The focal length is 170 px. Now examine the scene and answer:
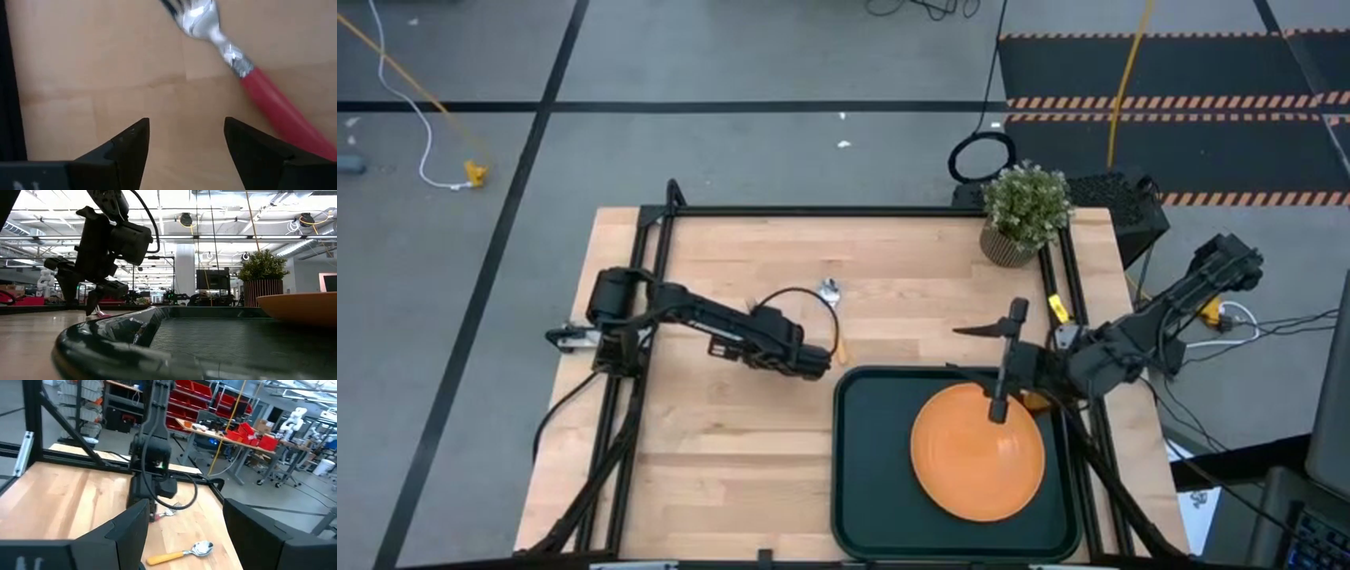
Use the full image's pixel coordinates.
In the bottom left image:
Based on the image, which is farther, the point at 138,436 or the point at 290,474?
the point at 290,474

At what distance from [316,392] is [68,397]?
5.97m

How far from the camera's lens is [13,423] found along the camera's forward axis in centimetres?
257.0

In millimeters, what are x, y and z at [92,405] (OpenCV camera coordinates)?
(-1121, -1047, 2505)

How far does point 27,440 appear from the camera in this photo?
0.53m

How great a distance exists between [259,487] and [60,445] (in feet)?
11.08

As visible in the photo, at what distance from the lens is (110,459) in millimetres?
723

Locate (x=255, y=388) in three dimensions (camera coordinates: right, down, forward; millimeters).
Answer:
(2638, -2680, 5169)

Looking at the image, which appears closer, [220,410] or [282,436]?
[282,436]

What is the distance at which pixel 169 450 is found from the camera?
0.35 metres

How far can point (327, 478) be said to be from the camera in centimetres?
460.7

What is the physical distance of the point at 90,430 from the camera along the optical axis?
8.617 ft

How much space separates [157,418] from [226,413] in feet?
15.12

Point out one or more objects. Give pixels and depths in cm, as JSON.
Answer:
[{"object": "orange-handled spoon", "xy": [181, 553], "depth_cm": 42.6}]

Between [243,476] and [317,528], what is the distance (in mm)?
1493

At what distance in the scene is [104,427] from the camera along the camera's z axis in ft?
11.67

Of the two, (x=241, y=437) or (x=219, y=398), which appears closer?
(x=241, y=437)

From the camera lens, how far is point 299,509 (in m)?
2.93
